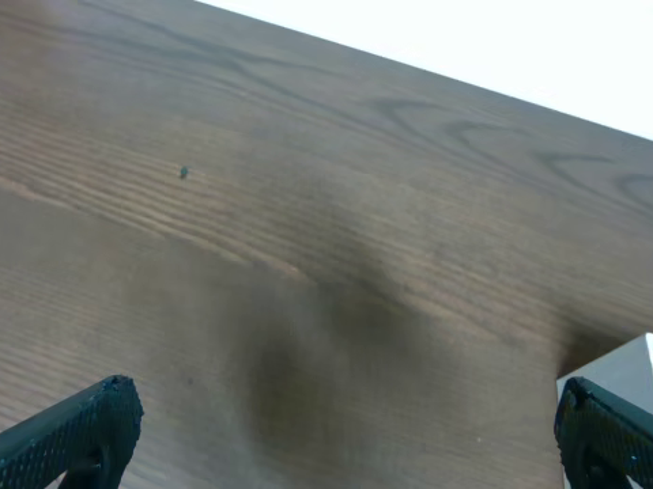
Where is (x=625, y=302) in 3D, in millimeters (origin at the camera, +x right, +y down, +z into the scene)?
(281, 54, 402)

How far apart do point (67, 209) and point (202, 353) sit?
0.175 m

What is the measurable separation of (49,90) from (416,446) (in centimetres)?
47.7

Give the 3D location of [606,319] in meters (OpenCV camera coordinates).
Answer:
(0.254, 0.069, 0.389)

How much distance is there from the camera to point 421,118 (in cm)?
50.5

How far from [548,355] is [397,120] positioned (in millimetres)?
291

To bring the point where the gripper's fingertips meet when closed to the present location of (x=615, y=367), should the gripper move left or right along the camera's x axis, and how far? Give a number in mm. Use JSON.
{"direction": "right", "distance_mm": 193}

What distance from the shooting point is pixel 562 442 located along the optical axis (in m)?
0.091

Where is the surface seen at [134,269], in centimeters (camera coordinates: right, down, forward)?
(-15.3, 2.0, 35.6)

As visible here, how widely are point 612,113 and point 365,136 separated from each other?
32.2 centimetres

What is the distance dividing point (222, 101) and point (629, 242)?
17.83 inches

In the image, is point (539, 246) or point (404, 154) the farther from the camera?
point (404, 154)

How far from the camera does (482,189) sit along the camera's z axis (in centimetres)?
45.7

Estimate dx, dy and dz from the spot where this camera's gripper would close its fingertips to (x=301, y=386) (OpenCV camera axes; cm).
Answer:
(-2.1, 7.0, 22.7)

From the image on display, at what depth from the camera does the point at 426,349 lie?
351mm

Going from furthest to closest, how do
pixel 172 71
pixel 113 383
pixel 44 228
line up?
pixel 172 71
pixel 44 228
pixel 113 383

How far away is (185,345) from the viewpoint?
32.8 centimetres

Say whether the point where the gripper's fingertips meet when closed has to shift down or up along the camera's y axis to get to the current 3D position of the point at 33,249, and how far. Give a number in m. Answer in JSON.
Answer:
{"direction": "up", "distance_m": 0.030}

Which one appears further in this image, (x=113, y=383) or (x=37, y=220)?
(x=37, y=220)

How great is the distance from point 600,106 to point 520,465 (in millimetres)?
444

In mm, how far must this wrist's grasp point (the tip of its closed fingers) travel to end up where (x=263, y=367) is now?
243

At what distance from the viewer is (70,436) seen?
8.0cm

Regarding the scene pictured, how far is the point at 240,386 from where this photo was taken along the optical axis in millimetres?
317

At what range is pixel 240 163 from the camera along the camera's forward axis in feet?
1.416

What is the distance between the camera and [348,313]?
36.0 centimetres

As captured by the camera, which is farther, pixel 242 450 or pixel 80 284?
pixel 80 284

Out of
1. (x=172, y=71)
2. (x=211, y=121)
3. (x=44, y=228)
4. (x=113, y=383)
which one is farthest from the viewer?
(x=172, y=71)
